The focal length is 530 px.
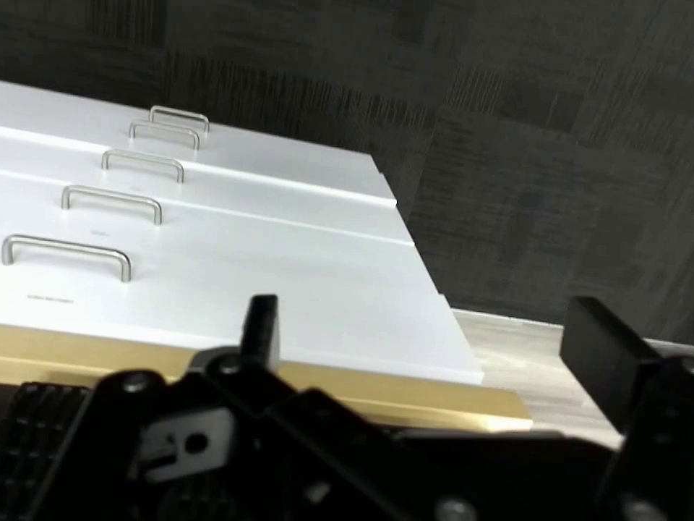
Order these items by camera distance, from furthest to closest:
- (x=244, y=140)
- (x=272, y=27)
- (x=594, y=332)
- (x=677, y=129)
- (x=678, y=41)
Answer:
(x=677, y=129) > (x=678, y=41) > (x=272, y=27) > (x=244, y=140) > (x=594, y=332)

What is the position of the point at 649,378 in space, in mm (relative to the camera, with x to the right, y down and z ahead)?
(70, 28, 126)

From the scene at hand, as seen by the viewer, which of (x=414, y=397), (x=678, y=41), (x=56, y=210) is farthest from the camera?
(x=678, y=41)

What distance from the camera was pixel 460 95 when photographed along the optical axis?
1.196 m

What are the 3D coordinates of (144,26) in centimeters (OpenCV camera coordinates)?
(-41.1, -47.4, 105.9)

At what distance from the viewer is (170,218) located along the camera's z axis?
63.5cm

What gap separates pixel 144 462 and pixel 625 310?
65.52 inches

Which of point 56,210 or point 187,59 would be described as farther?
point 187,59

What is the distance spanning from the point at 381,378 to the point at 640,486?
383 millimetres

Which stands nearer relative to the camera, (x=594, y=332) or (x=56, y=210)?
(x=594, y=332)

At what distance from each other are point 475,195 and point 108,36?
890 millimetres

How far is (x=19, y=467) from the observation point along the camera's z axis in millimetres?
276

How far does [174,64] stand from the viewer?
1100mm

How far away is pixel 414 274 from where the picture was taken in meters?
0.652

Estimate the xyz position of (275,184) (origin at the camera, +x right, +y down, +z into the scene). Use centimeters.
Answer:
(-11.4, -12.0, 83.5)

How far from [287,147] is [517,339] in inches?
35.00

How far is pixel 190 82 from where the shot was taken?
112.1 cm

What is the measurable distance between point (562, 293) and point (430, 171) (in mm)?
541

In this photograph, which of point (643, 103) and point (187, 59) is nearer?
point (187, 59)

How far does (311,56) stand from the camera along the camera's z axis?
112.2 cm

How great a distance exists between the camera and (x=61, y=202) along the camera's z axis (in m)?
0.595

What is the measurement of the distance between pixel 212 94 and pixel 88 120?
313 mm

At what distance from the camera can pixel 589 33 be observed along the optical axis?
116.3cm
